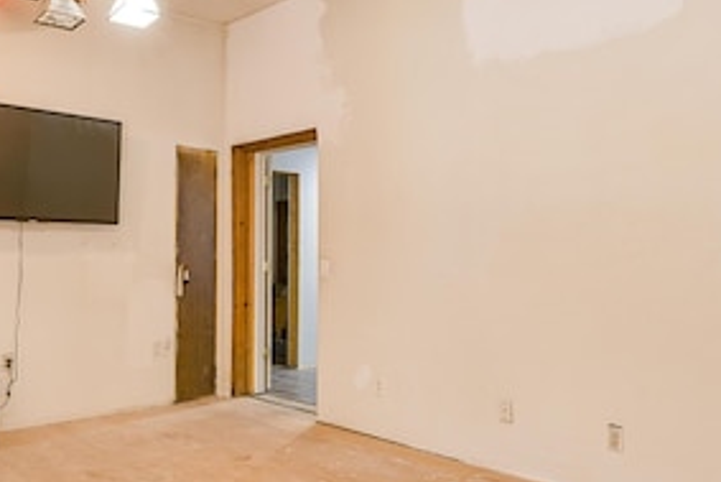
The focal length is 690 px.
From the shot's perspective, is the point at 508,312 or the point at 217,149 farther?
the point at 217,149

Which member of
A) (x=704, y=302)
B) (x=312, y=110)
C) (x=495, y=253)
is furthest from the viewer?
(x=312, y=110)

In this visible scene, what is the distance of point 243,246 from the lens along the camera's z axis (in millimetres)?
5395

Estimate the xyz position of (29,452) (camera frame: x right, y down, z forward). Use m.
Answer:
(-1.90, 1.21, 3.64)

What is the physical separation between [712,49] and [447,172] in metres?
1.34

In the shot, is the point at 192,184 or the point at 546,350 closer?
the point at 546,350

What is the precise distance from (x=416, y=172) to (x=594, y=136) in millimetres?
1013

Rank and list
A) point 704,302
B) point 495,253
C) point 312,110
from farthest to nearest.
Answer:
point 312,110 > point 495,253 > point 704,302

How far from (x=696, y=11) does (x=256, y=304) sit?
353cm

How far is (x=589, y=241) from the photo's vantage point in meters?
3.45

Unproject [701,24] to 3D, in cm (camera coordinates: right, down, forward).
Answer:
(139, -91, 318)

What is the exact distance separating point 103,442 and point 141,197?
5.88 ft

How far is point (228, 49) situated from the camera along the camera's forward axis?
540 cm

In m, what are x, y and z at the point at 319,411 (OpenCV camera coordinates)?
(-0.31, 1.16, 4.62)

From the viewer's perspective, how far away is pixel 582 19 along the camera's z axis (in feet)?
11.5

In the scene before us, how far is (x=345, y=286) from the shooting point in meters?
4.47

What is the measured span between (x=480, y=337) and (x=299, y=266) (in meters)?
3.52

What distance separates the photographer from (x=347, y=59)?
4.48 m

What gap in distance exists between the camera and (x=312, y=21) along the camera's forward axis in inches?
185

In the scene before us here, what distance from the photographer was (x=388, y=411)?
4.23 metres

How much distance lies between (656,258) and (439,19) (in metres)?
1.75

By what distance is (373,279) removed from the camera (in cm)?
432

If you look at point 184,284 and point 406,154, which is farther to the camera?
point 184,284
